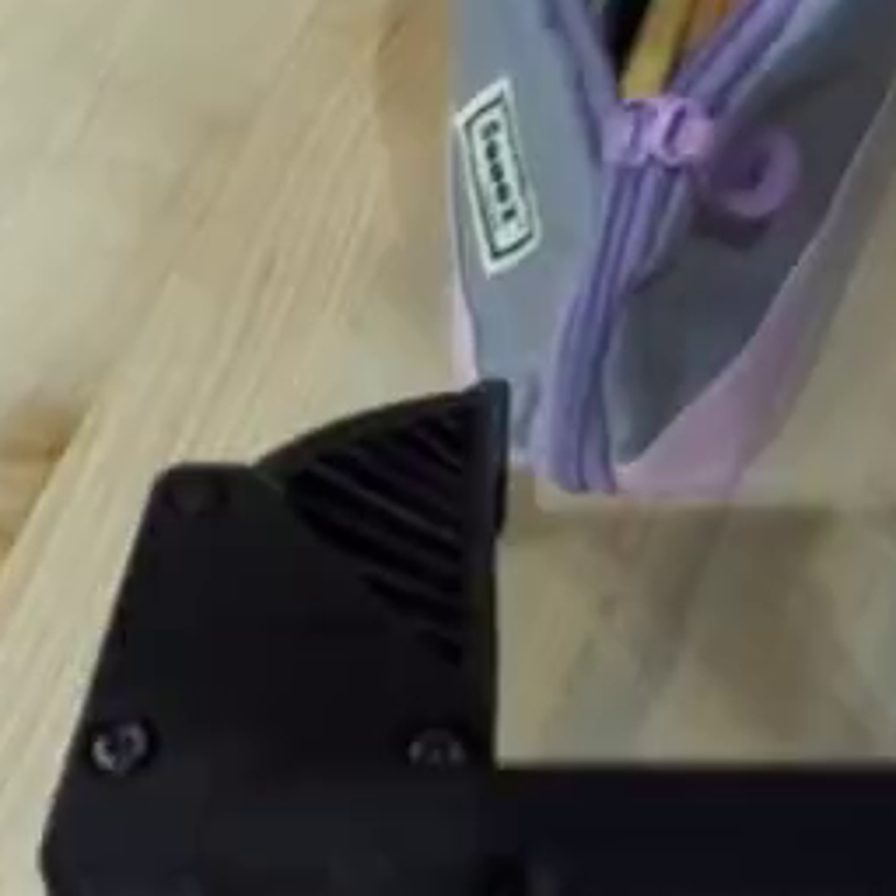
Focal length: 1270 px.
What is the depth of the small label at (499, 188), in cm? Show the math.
Actual span ≈ 4.0 cm
Endpoints: (480, 94), (514, 262)
Apparent span = sqrt((514 - 480)^2 + (262 - 94)^2) = 171 px
Distance from the camera = focal length * actual span / apparent span = 1270 * 4.0 / 171 = 29.7 cm
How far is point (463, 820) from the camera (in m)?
0.112
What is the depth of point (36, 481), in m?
0.321
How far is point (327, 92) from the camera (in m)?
0.343
